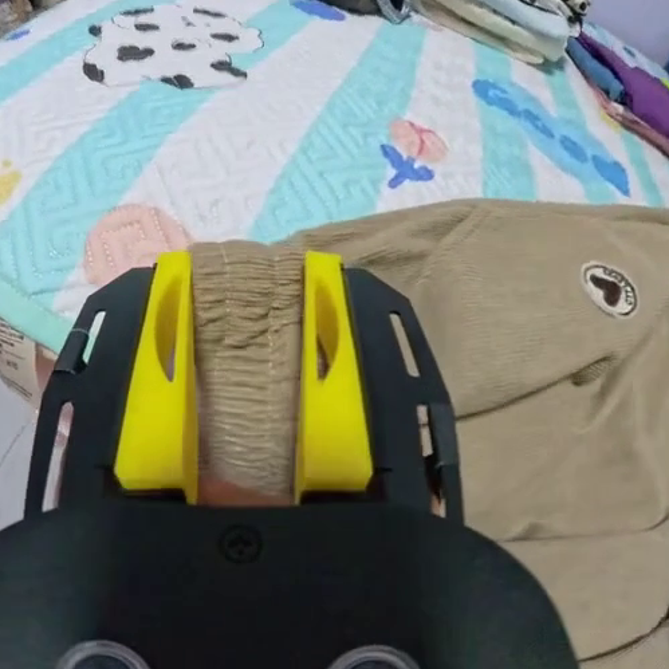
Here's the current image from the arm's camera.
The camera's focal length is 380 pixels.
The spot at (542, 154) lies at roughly 15.2 in from the camera.
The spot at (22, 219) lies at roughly 7.1 in from the camera.
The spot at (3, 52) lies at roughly 8.5 in from the camera.
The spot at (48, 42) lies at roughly 9.3 in from the camera.
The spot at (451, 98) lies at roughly 14.7 in from the camera.
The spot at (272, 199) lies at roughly 9.2 in from the camera.
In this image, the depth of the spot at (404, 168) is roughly 11.1 in.
